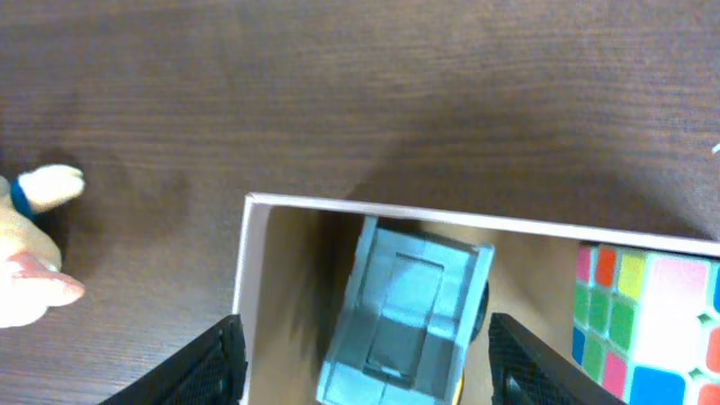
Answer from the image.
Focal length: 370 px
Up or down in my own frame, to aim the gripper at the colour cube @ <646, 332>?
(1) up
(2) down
(2)
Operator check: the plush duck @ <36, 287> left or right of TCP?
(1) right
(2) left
(2)
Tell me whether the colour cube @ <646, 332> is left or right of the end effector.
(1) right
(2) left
(1)
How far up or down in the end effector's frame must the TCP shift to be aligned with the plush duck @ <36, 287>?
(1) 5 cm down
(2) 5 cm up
(1)
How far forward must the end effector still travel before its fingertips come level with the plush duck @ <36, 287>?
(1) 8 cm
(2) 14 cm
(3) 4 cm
(1)
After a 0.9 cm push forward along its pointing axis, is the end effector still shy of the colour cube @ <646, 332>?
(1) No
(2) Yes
(2)
